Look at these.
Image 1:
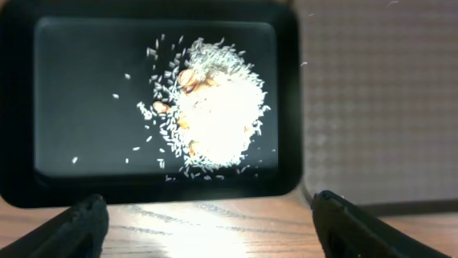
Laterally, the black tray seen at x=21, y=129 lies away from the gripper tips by 17.2 cm left.
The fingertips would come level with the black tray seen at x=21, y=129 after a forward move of 13.7 cm.
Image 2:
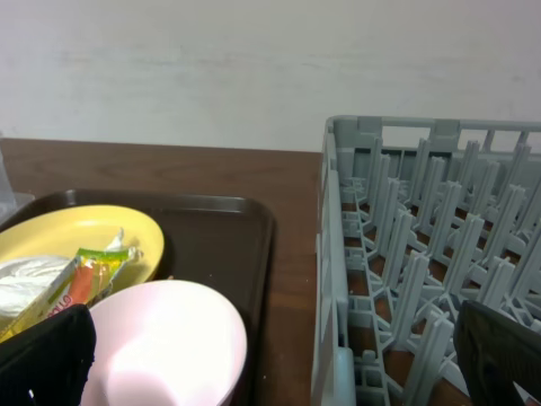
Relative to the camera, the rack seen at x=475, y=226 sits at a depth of 27.6 cm.
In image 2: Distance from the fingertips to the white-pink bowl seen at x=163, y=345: 19.9 cm.
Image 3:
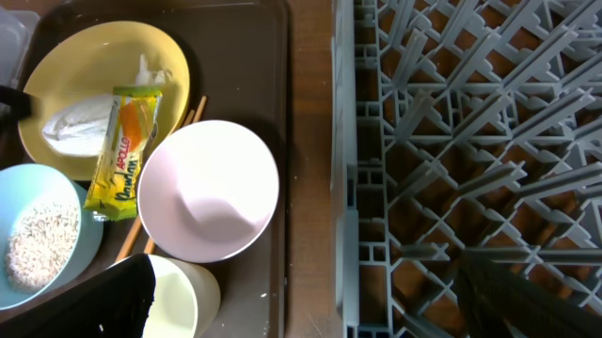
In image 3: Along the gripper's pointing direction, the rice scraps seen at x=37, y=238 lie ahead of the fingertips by 15.5 cm.
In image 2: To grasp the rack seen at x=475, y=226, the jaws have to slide right.
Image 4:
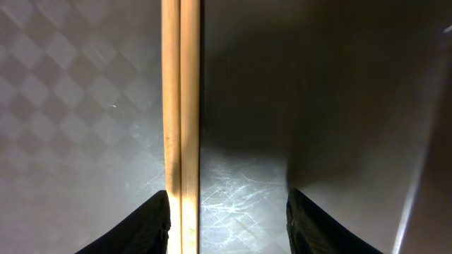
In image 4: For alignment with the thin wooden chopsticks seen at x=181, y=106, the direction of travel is left.
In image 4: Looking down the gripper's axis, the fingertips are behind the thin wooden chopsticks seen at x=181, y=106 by 1.9 cm.
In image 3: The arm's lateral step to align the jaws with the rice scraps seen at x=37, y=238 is 24.4 cm left.
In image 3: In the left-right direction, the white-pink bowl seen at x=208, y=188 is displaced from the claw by 8.6 cm left.
